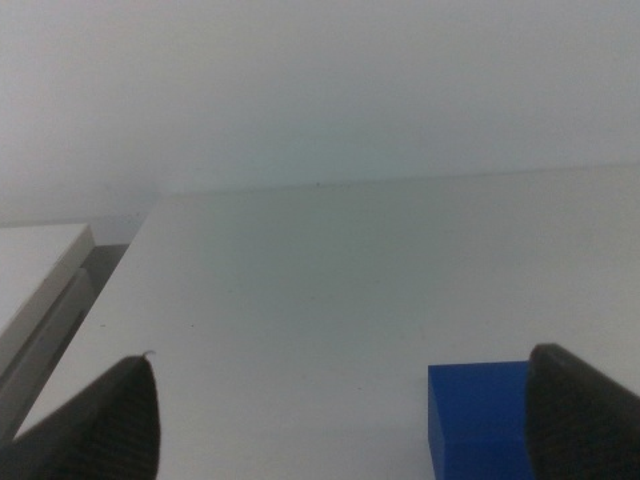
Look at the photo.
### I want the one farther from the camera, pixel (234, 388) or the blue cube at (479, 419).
Pixel (234, 388)

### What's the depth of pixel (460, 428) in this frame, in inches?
10.6 inches

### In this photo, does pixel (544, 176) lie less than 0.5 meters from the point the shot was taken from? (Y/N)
N

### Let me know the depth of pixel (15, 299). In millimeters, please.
486 millimeters

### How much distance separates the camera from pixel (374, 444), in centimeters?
32.8 centimeters

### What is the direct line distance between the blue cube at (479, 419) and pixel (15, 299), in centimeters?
38.2 centimeters

